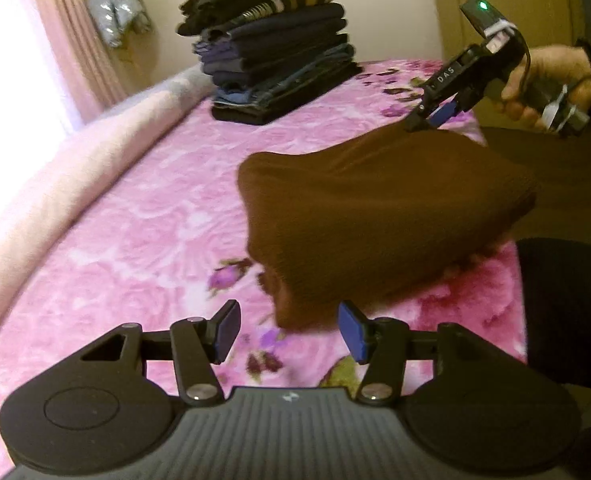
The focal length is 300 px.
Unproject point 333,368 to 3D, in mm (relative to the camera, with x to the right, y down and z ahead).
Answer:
(25, 83, 179)

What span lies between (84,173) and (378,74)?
0.697 meters

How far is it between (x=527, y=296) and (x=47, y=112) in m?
1.846

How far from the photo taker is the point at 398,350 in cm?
7.9

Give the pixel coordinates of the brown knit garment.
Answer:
(380,215)

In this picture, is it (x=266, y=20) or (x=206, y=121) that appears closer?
(x=266, y=20)

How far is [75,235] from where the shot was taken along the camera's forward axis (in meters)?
0.451

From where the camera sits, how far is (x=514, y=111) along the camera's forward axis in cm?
22.4

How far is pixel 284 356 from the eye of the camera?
19.6cm

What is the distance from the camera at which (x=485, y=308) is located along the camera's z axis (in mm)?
173

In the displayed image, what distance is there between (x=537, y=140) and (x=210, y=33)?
64.46 inches

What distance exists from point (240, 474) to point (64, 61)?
1.894m

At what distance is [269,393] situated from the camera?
2.44 inches

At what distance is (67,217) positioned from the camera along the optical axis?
472mm

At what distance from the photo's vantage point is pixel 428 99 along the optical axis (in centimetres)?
25.9

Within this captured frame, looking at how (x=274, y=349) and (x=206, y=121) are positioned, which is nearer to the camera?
(x=274, y=349)

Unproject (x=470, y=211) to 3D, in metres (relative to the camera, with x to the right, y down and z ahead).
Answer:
(0.117, -0.019, 0.175)

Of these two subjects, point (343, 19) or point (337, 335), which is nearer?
point (337, 335)

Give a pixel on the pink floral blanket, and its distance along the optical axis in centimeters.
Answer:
(136, 235), 38.1 centimeters
